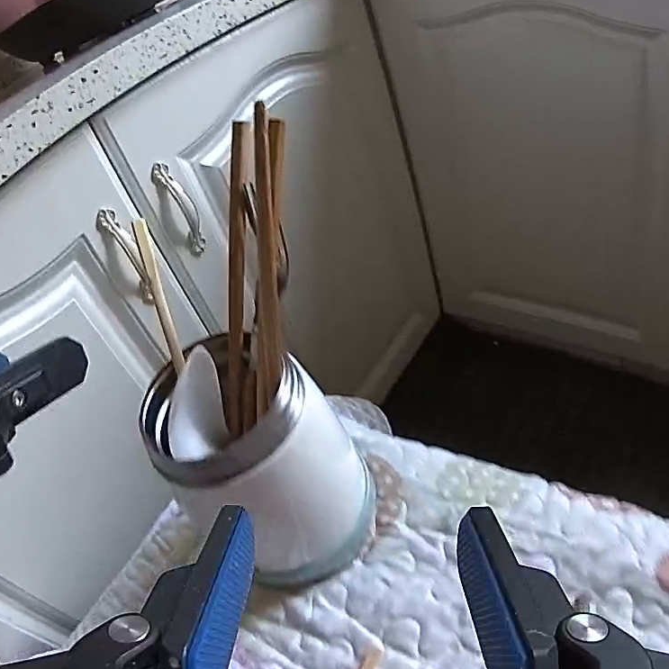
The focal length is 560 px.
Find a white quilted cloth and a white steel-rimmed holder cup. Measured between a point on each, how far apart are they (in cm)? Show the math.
White quilted cloth: at (645, 577), depth ≈ 25.6 cm
White steel-rimmed holder cup: at (294, 472), depth ≈ 25.8 cm
Difference across the image ≈ 19.6 cm
Depth difference = 25.8 - 25.6 = 0.2 cm
Straight-line distance = sqrt(difference across the image^2 + depth difference^2) = sqrt(19.6^2 + 0.2^2) = 19.6 cm
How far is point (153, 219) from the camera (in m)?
0.494
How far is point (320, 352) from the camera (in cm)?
78.4
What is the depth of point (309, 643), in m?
0.292
